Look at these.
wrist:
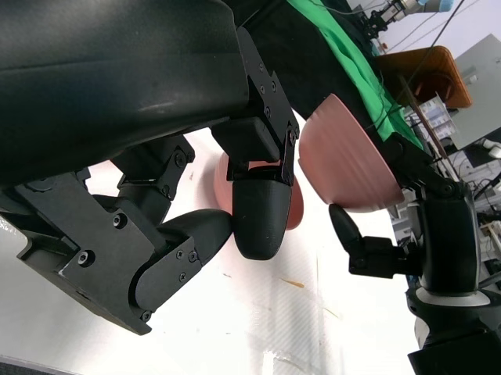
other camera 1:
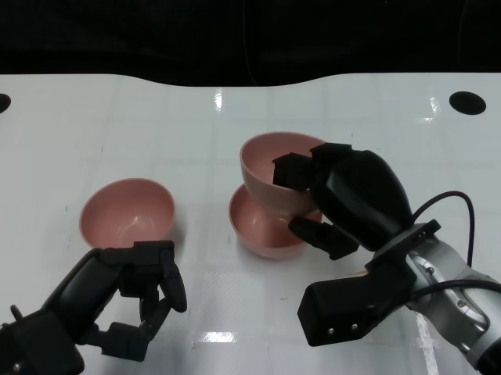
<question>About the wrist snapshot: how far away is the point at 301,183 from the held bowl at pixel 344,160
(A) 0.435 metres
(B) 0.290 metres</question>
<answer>B</answer>
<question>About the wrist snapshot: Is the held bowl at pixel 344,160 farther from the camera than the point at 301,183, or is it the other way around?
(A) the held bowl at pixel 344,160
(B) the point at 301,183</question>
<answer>B</answer>
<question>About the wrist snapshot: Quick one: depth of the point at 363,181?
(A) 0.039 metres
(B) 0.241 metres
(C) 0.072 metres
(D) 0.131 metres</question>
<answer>B</answer>
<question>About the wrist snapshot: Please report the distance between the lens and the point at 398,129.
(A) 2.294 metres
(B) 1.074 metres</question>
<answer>B</answer>
